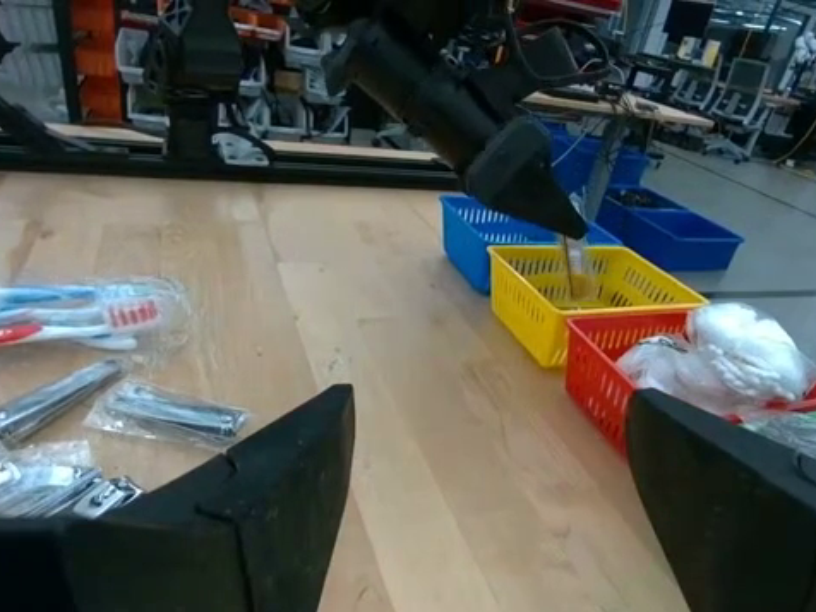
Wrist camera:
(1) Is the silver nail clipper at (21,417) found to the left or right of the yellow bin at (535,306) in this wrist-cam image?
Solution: left
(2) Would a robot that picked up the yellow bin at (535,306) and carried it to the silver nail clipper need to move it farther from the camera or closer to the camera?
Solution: closer
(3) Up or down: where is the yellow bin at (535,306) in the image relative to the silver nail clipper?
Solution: up
